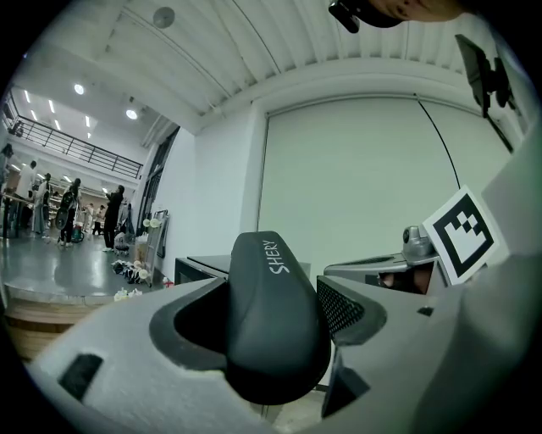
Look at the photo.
1. i need the depth for the surface at (x=197, y=247)
Give it in centimetres.
118.3
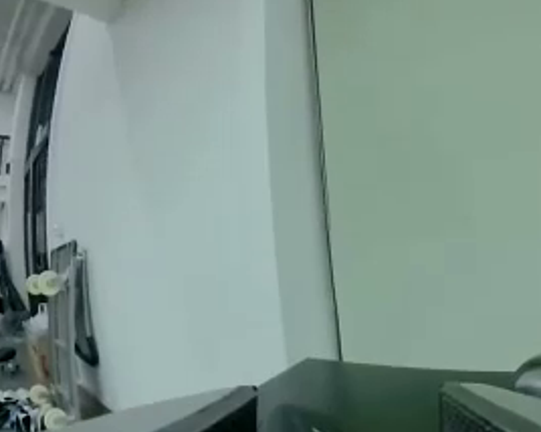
2. i need the depth for the surface at (x=142, y=390)
Give it in centimetres.
130.6
